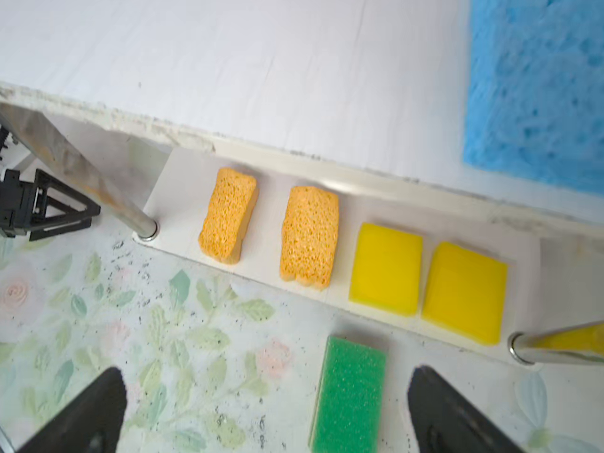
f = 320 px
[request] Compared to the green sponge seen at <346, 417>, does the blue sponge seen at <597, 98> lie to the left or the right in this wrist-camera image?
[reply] Right
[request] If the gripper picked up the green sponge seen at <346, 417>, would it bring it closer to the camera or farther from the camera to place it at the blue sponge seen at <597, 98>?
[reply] Closer
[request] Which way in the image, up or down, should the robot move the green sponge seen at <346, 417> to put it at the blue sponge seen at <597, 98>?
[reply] Up
